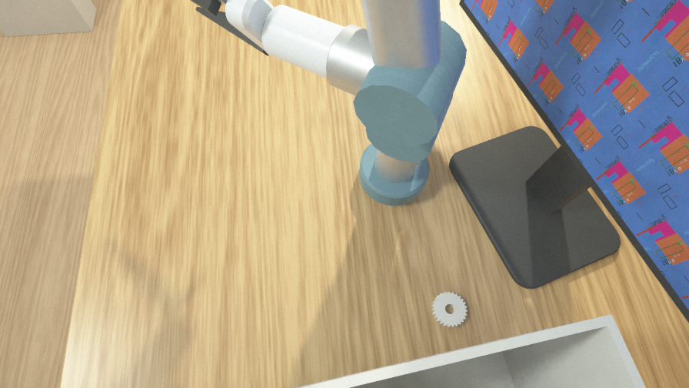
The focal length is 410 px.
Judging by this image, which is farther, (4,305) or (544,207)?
(4,305)

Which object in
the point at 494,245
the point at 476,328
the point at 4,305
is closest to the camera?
the point at 476,328

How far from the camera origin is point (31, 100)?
59.39 inches

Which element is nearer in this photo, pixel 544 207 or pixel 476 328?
pixel 476 328

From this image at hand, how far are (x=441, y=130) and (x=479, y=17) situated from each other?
168mm

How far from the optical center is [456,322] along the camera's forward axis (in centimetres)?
51.0

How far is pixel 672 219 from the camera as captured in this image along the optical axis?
38.2 centimetres

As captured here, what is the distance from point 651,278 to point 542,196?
17.8cm

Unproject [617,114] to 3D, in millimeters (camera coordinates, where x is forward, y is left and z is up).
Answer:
(398, -268, 78)

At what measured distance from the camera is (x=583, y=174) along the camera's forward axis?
468 mm

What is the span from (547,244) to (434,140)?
0.817 feet

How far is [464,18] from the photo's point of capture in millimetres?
737

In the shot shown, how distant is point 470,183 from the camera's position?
0.588 meters

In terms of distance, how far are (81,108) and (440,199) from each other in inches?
57.96

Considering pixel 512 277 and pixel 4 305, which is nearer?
pixel 512 277

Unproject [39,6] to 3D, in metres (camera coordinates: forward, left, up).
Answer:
(1.524, 1.147, 0.704)

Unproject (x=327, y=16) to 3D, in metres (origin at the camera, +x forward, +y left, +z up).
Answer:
(0.731, 0.031, 0.320)

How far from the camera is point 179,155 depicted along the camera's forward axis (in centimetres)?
60.7

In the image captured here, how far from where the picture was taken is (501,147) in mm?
615

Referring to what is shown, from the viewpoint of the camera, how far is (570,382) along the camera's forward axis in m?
0.369

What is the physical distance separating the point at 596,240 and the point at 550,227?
0.203 ft

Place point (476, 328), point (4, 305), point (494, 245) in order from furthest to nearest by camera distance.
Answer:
point (4, 305), point (494, 245), point (476, 328)

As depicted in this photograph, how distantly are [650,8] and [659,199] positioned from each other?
17.4 centimetres
